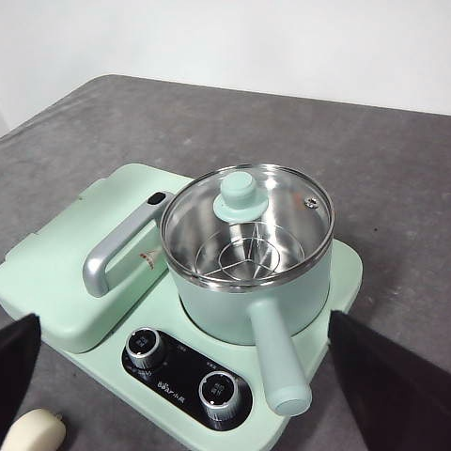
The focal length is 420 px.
To get the tool pointing straight at the smooth bun at (x=35, y=434), which way do I go and by how much?
A: right: 0.136 meters; up: 0.247 meters
B: left: 0.136 meters; down: 0.247 meters
C: left: 0.136 meters; up: 0.247 meters
D: right: 0.136 meters; down: 0.247 meters
-> B: left: 0.136 meters; down: 0.247 meters
What's the camera depth reading for the smooth bun at (x=35, y=434)?
A: 0.142 meters
B: 0.235 meters
C: 0.388 meters
D: 0.086 meters
-> C: 0.388 meters
